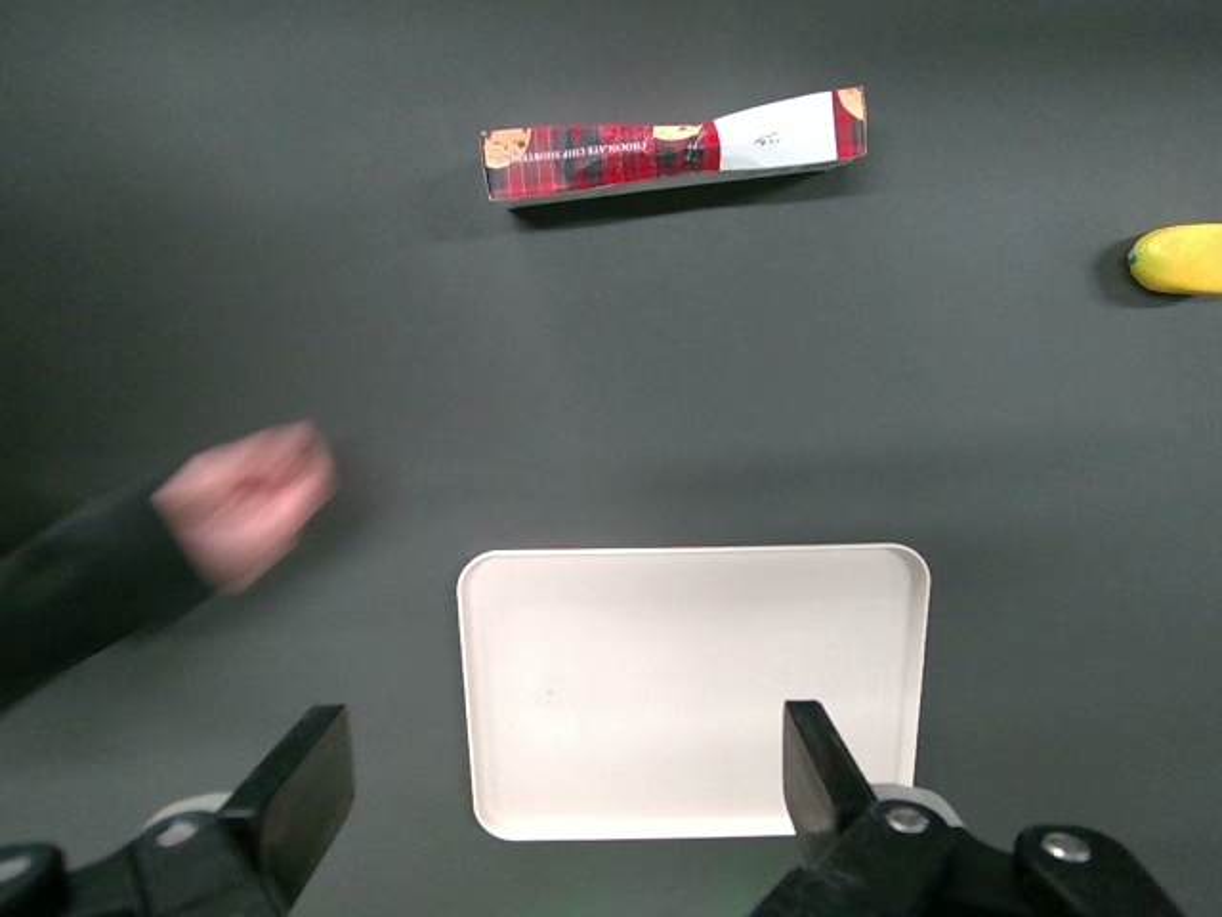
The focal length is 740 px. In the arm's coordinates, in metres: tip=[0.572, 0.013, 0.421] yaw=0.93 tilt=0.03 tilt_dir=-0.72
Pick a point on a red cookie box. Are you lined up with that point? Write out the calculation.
Red cookie box: at (671, 144)
Spot straight below the gripper: (597, 435)
Error right in the image ≈ 0.050 m
Error up in the image ≈ 0.187 m
Image right, in the arm's axes = (cos(yaw), sin(yaw)) = (cos(0.93), sin(0.93)) = (0.598, 0.802)
Image up, in the arm's axes = (-sin(yaw), cos(yaw)) = (-0.802, 0.598)
Move = error right × image right + error up × image up = 0.050 × (0.598, 0.802) + 0.187 × (-0.802, 0.598) = (-0.120, 0.152) m
New position = tip + move = (0.572, 0.013) + (-0.120, 0.152) = (0.452, 0.165) m
Length of the move = √((-0.120)² + 0.152²) = 0.194 m
Lined up (within 0.02 m)? 0.194 ≥ 0.02, so no
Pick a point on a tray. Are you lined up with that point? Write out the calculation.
Tray: at (573, 648)
Spot straight below the gripper: (597, 435)
Error right in the image ≈ -0.022 m
Error up in the image ≈ -0.170 m
Image right, in the arm's axes = (cos(yaw), sin(yaw)) = (cos(0.93), sin(0.93)) = (0.598, 0.802)
Image up, in the arm's axes = (-sin(yaw), cos(yaw)) = (-0.802, 0.598)
Move = error right × image right + error up × image up = -0.022 × (0.598, 0.802) + (-0.170) × (-0.802, 0.598) = (0.123, -0.119) m
New position = tip + move = (0.572, 0.013) + (0.123, -0.119) = (0.695, -0.106) m
Length of the move = √(0.123² + (-0.119)²) = 0.171 m
Lined up (within 0.02 m)? 0.171 ≥ 0.02, so no
